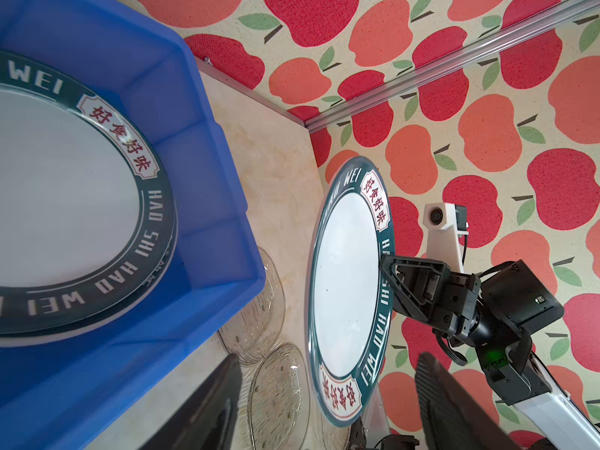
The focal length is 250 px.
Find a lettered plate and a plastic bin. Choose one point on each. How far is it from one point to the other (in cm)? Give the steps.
Lettered plate: at (349, 297), depth ≈ 21.8 cm
Plastic bin: at (54, 391), depth ≈ 15.5 cm
Offset across the image ≈ 19.0 cm
Depth offset = 21.8 - 15.5 = 6.3 cm
Distance = sqrt(offset across the image^2 + depth offset^2) = sqrt(19.0^2 + 6.3^2) = 20.0 cm
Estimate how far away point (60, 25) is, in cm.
17.7
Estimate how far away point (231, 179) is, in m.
0.258
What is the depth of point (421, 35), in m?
0.559
